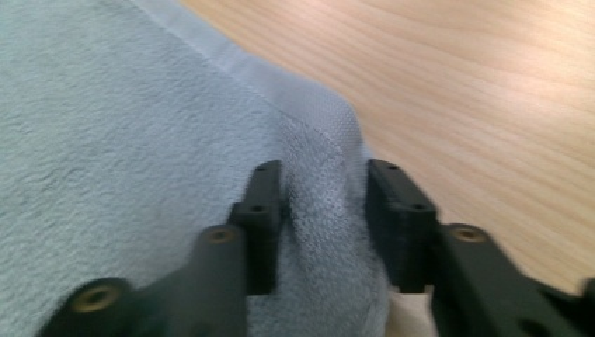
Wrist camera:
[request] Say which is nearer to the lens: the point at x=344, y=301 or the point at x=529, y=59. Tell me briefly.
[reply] The point at x=344, y=301, I think.
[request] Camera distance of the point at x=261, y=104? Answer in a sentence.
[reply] It's 0.131 meters away.
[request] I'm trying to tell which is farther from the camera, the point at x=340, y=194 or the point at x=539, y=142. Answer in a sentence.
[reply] The more distant is the point at x=539, y=142.
